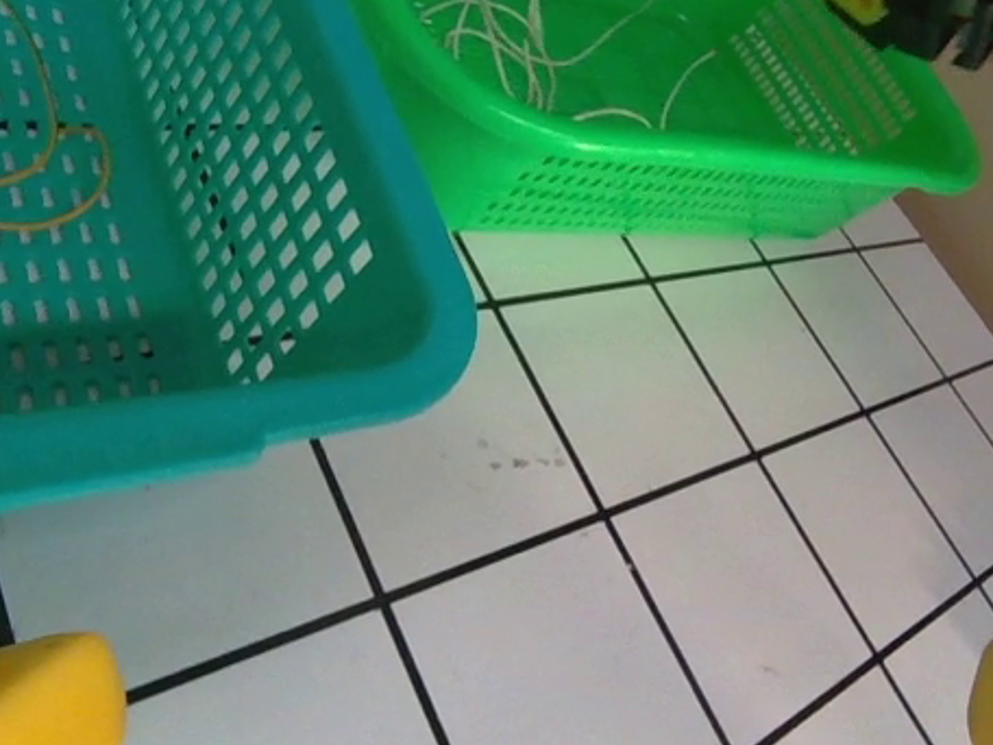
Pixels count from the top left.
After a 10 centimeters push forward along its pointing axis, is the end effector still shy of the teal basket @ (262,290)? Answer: yes
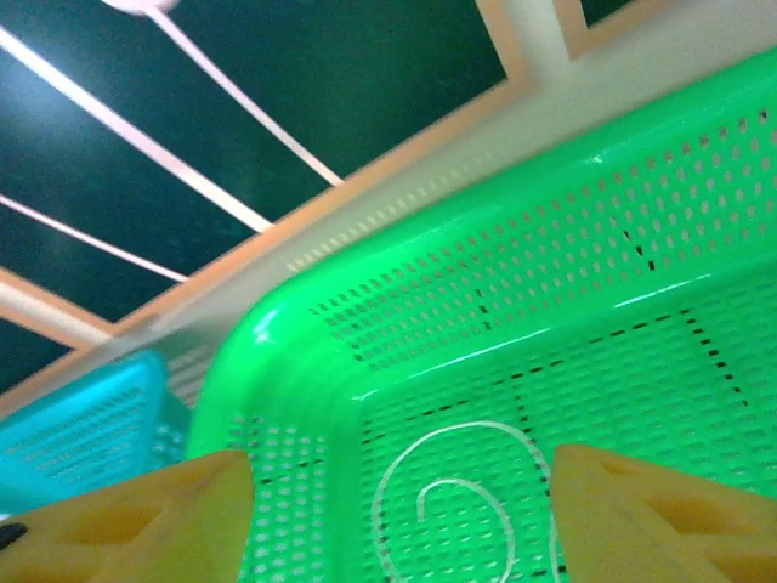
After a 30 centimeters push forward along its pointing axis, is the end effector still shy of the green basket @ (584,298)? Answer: no
